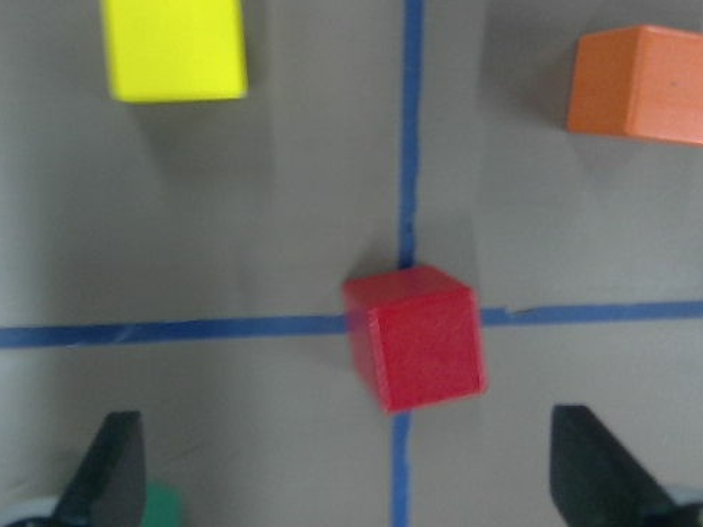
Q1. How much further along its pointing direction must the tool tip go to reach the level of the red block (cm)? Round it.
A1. About 12 centimeters.

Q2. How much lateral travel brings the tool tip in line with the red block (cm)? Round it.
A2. Right by 4 centimeters.

